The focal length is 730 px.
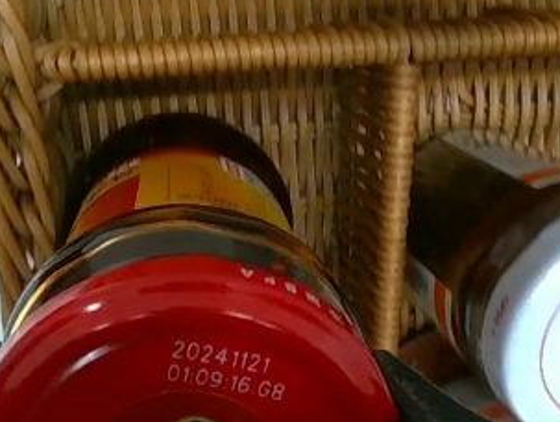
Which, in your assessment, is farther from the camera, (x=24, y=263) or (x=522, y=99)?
(x=522, y=99)

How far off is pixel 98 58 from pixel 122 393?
0.10 metres

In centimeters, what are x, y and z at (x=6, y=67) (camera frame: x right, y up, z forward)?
(-6.3, 3.3, 16.6)

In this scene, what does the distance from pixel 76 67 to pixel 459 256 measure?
4.21 inches

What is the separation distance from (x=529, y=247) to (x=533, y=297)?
1.3cm

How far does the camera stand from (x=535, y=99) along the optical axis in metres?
0.26

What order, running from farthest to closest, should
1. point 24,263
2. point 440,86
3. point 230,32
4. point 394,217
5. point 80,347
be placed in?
1. point 440,86
2. point 230,32
3. point 394,217
4. point 24,263
5. point 80,347

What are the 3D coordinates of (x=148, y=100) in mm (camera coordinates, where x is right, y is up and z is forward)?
(-41, 34, 226)

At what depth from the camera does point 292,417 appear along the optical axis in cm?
9.7

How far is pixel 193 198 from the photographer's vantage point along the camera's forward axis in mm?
133

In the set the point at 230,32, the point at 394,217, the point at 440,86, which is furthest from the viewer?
the point at 440,86

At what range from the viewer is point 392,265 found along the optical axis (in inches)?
8.04

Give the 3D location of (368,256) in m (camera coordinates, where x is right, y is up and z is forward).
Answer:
(0.026, -0.014, 0.215)

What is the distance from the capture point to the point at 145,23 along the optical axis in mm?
220

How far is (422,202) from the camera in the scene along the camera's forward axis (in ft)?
0.72

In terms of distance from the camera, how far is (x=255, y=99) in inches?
9.26

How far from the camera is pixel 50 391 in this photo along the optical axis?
91 millimetres

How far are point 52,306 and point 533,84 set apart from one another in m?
0.20

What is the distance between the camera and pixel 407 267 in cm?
22.1

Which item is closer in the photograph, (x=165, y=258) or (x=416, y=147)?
(x=165, y=258)

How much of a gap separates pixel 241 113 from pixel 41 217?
81 mm

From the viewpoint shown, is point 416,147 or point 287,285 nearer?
point 287,285

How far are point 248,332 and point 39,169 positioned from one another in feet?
0.34
